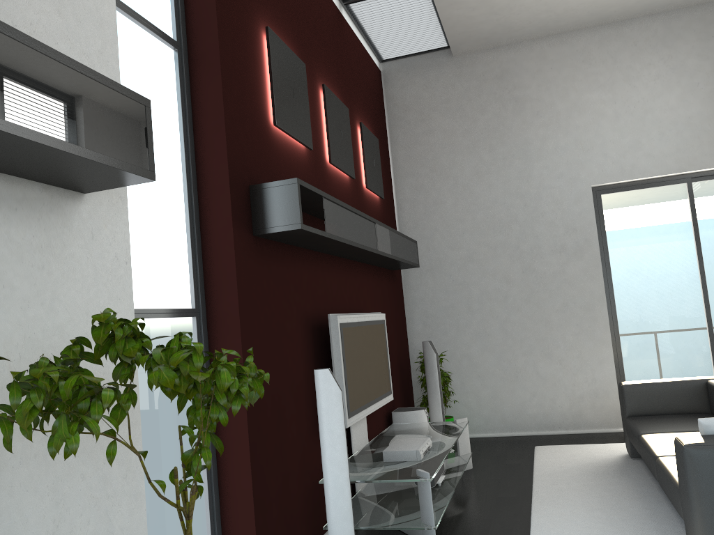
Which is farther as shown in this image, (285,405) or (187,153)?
(285,405)

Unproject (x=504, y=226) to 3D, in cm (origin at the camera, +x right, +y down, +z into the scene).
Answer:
(170, -48, 714)

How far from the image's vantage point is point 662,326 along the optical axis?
22.0 feet

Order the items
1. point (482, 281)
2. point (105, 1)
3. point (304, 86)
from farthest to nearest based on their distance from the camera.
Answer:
point (482, 281), point (304, 86), point (105, 1)

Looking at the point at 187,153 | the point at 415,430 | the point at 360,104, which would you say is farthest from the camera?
the point at 360,104

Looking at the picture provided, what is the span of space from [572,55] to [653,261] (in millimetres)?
2499

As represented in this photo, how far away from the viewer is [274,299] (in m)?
3.81

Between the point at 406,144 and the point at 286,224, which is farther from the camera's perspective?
the point at 406,144

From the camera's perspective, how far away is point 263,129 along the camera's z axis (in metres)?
3.95

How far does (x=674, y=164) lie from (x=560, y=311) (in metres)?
1.99

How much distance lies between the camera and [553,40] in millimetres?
7109

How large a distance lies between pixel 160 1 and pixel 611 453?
520 centimetres

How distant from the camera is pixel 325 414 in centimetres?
357

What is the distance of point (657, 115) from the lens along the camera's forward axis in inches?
266

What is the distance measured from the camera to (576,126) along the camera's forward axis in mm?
6976

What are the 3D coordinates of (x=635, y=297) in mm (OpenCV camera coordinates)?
(3058, 333, 6789)

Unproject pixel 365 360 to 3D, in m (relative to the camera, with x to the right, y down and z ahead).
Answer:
(0.07, 0.73, 4.87)

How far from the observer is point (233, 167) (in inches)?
137

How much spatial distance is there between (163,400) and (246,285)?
80cm

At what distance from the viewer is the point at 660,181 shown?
6.78 meters

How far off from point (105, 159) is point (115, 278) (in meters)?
0.61

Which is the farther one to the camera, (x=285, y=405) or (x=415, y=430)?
(x=415, y=430)

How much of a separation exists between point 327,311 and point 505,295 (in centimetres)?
305
